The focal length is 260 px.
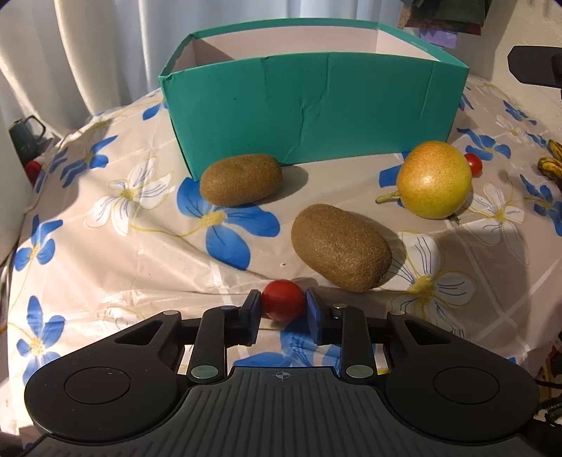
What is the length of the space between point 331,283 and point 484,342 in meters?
0.126

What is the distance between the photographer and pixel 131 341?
0.074m

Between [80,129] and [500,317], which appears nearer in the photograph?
[500,317]

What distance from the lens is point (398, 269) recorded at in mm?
173

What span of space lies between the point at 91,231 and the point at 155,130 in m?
0.163

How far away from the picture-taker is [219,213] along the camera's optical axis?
0.211 meters

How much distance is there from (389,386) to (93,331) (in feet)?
0.655

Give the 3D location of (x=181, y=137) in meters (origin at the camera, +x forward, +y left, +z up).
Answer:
(0.193, 0.081, 0.077)

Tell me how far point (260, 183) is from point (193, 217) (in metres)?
0.065

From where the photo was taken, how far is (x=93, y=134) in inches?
12.84

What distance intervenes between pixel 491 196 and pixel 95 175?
0.454 metres

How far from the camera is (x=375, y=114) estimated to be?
0.205m

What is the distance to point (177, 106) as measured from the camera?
17.0cm

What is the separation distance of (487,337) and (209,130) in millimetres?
266

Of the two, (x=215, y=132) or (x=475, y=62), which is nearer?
(x=215, y=132)

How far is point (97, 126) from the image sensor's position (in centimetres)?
34.1

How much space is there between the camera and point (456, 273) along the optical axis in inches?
6.58

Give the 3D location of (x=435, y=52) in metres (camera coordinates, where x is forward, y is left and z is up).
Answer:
(0.209, -0.176, 0.206)

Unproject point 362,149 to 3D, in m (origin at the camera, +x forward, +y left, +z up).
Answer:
(0.238, -0.078, 0.080)

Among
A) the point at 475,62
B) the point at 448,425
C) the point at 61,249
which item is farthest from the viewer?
the point at 475,62

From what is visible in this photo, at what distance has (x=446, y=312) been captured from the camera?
5.95 inches

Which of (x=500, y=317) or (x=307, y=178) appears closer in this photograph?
(x=500, y=317)

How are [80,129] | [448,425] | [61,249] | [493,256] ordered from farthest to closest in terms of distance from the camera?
1. [80,129]
2. [61,249]
3. [493,256]
4. [448,425]
